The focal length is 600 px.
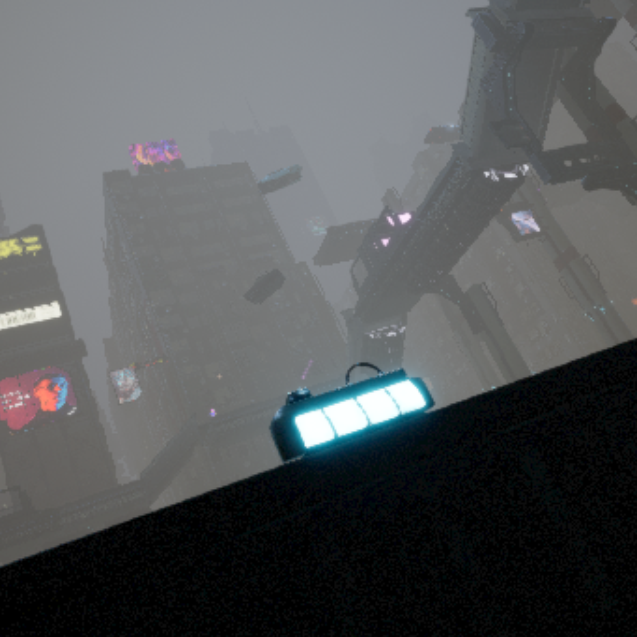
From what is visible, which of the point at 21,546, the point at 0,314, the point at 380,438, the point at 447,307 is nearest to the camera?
the point at 380,438

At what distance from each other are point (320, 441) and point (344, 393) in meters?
0.49

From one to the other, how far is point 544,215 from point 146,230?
134 feet

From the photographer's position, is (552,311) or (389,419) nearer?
(389,419)

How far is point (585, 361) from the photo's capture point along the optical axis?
549 cm

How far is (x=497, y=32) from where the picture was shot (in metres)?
28.7

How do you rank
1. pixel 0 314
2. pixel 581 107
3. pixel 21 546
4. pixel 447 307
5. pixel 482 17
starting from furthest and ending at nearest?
pixel 447 307, pixel 0 314, pixel 21 546, pixel 581 107, pixel 482 17

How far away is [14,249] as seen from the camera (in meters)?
61.7

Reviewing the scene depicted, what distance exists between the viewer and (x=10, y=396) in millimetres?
52583

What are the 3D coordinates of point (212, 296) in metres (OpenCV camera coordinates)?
(-11.51, -2.19, 64.35)

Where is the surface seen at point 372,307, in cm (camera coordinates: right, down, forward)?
(415, -70, 4639)

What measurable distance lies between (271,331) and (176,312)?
10547 mm

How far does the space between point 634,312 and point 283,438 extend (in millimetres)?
87387

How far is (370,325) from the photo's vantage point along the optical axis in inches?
1969

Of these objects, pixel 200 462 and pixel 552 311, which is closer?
pixel 200 462

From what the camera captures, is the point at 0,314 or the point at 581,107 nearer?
the point at 581,107

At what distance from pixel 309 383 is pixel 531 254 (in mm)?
37760

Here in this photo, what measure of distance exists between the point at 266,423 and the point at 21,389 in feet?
74.5

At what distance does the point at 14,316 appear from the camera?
189 ft

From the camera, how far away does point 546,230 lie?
1959 inches

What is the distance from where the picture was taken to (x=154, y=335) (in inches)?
2523

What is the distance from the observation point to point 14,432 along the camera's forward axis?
51.1 m

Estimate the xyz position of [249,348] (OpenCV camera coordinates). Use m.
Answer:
(-7.31, 3.36, 62.63)
